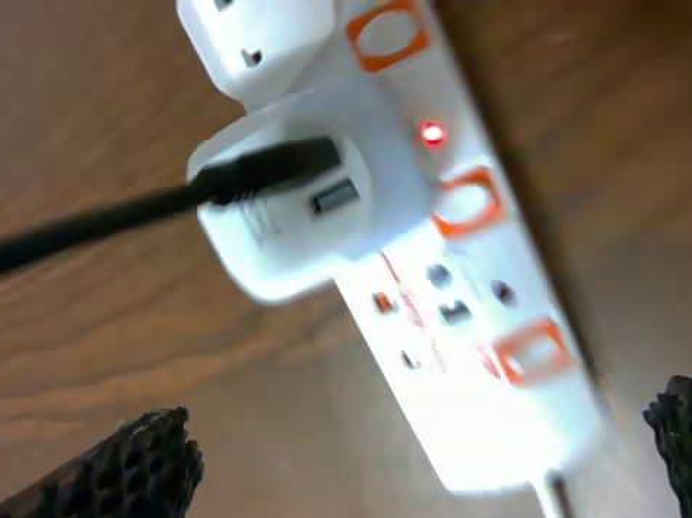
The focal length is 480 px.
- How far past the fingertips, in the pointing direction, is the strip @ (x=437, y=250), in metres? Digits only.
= 0.065
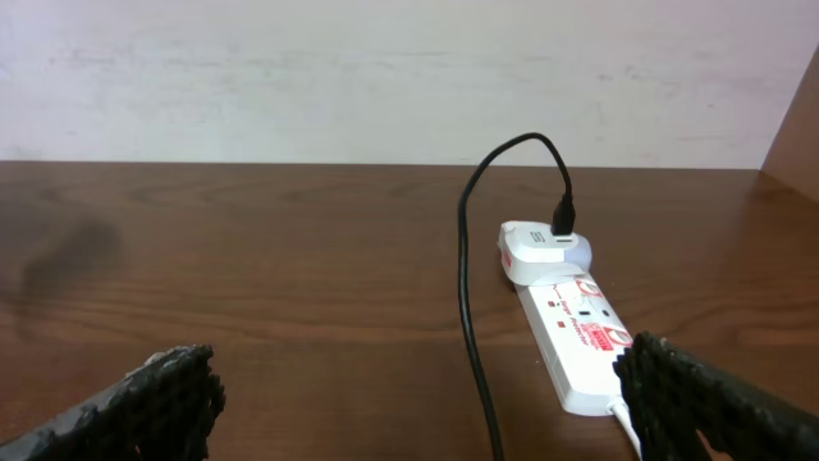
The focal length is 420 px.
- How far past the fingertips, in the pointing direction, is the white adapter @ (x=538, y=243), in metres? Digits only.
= 0.231
